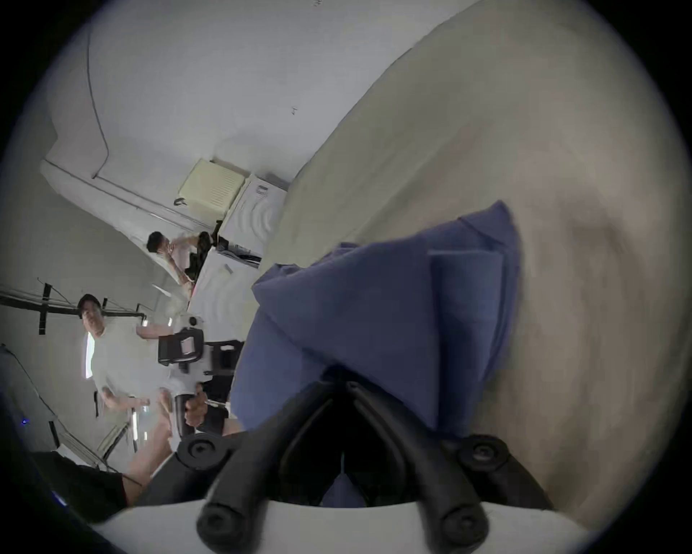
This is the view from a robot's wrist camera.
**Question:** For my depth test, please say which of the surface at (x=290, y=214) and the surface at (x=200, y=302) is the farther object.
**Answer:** surface at (x=200, y=302)

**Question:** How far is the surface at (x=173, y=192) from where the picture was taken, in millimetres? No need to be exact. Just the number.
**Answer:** 1528

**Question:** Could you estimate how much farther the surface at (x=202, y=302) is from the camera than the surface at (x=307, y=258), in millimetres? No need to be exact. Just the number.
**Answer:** 724

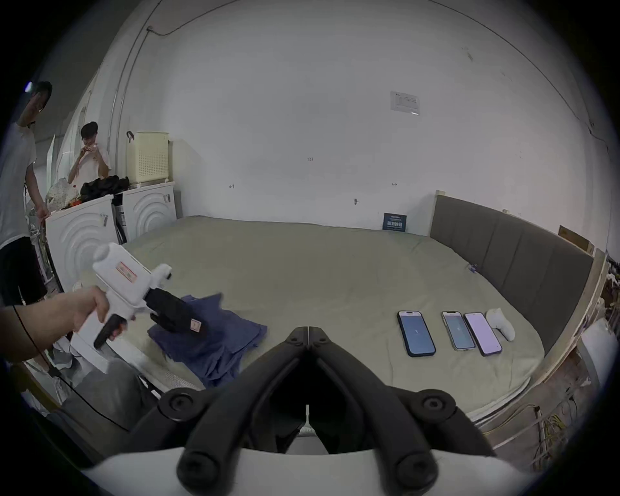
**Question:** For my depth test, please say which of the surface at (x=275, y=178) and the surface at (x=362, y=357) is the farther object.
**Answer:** surface at (x=275, y=178)

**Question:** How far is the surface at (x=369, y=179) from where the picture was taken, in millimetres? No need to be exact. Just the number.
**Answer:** 1182

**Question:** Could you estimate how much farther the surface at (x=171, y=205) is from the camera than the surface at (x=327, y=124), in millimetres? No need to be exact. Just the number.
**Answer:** 229

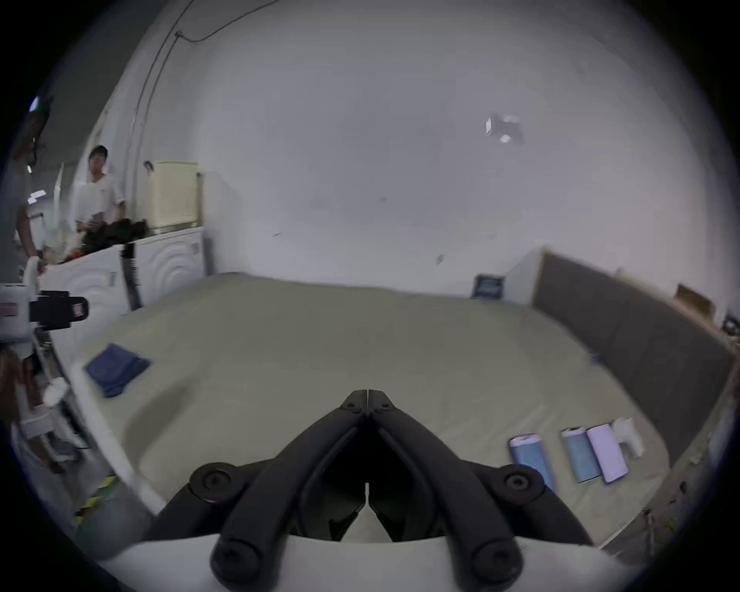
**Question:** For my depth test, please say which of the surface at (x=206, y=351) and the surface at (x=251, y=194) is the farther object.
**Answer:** surface at (x=251, y=194)

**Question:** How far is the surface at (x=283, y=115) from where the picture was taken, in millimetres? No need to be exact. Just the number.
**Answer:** 970

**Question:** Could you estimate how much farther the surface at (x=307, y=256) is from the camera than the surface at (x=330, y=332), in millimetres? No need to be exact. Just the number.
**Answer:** 557

